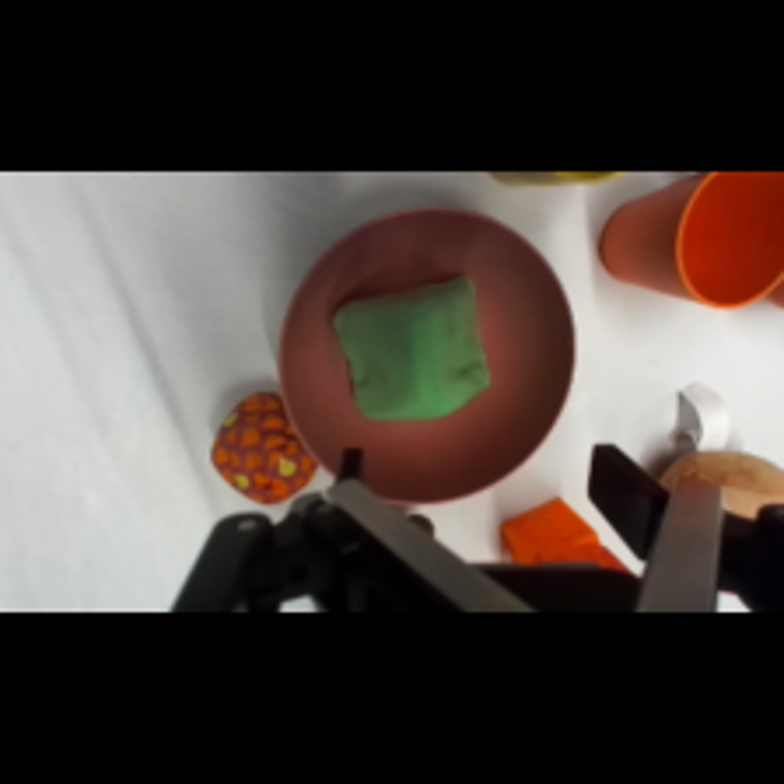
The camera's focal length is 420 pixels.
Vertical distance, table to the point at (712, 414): 2.4 centimetres
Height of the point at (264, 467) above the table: 5.3 centimetres
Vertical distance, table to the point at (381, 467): 3.9 centimetres
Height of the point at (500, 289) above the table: 2.6 centimetres
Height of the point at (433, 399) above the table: 5.3 centimetres
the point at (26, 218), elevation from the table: 0.0 centimetres
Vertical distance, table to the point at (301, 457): 4.7 centimetres
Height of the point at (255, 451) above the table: 5.2 centimetres
